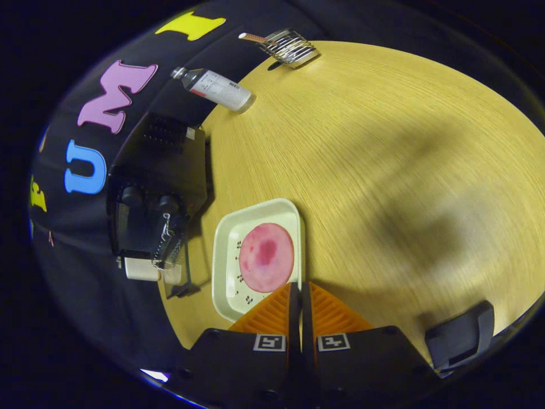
Camera distance of the bottle seen at (217, 88)? Round it. Answer: 11 inches.
What's the distance between the oven seen at (154, 199) and the pink food seen at (265, 258)? Round it. Answer: 8 inches.
Estimate the real-world distance between the bottle seen at (217, 88) and the spot at pixel (418, 230). Round it. Answer: 16 inches.
Could you check which is nearer to the camera, the oven seen at (154, 199) or the pink food seen at (265, 258)? Answer: The pink food.
the spot at pixel (347, 217) vs the tray seen at (225, 249), which is further away Answer: The tray seen at (225, 249).
